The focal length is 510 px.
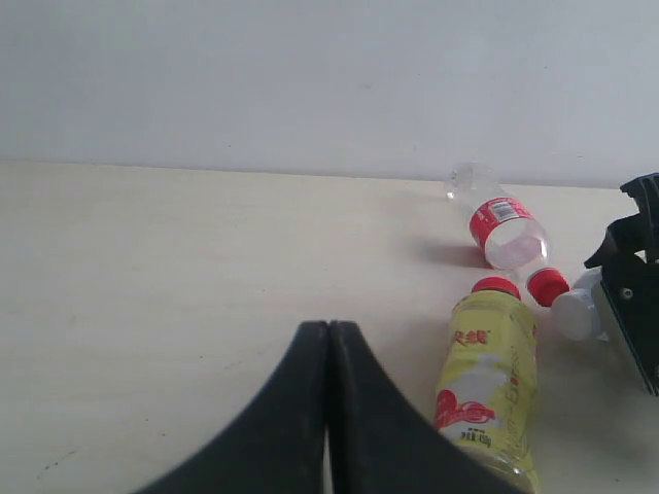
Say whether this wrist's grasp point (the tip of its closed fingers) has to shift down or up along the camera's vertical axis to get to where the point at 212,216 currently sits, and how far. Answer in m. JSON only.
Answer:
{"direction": "up", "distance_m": 0.040}

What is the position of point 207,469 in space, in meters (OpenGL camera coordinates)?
(-0.015, -0.030, -0.062)

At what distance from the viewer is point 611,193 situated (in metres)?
0.740

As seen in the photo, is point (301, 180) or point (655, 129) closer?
point (301, 180)

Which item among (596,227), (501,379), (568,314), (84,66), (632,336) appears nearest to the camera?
(501,379)

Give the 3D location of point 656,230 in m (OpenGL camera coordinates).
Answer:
(0.212, -0.004, -0.331)

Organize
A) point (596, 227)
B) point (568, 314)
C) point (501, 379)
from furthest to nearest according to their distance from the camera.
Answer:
point (596, 227)
point (568, 314)
point (501, 379)

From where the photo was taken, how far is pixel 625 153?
2.463 feet

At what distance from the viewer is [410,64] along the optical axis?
2.097 feet

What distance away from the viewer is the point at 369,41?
61.8cm

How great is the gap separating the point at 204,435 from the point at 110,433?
0.189 feet

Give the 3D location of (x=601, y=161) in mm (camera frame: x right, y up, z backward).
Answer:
(403, 93, -752)

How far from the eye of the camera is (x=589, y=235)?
620 millimetres

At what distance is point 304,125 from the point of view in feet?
2.181

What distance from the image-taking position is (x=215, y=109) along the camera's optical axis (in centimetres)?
63.9

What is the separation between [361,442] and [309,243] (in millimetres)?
470

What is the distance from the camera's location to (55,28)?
568mm

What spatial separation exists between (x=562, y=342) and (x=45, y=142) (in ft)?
2.035

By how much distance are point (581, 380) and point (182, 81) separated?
0.522m

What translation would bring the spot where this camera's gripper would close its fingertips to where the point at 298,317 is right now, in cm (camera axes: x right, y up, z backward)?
(-2.7, -4.8, -31.4)

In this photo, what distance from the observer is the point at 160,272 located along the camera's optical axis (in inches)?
18.53

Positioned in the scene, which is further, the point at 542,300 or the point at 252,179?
the point at 252,179

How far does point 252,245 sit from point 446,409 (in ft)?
0.919

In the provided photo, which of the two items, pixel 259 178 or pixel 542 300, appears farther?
pixel 259 178

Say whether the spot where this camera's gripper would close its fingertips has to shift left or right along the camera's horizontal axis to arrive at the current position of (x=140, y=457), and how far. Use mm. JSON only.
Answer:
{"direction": "left", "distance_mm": 114}

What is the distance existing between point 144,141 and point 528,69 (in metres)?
0.503

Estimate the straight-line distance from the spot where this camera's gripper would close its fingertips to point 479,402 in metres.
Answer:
0.209
